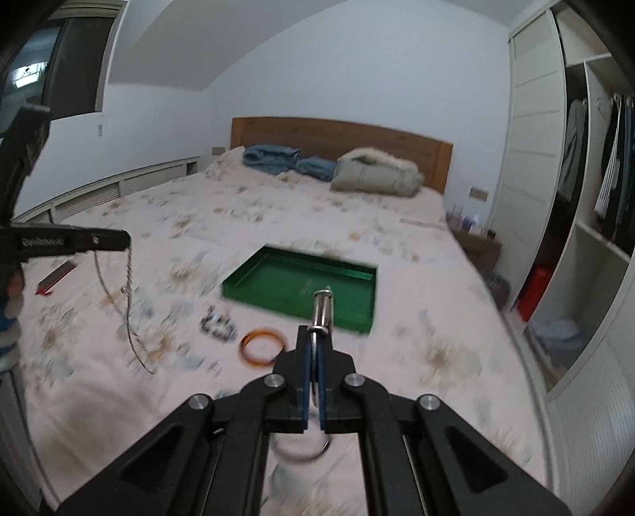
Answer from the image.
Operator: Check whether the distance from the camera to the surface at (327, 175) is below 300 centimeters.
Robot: yes
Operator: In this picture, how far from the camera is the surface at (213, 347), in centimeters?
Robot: ~36.0 centimeters
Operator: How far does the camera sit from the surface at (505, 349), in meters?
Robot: ~0.391 meters
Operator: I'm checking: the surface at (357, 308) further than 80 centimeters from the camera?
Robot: no
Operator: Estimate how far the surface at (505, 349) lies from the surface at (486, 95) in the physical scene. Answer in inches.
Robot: ~77.9 inches
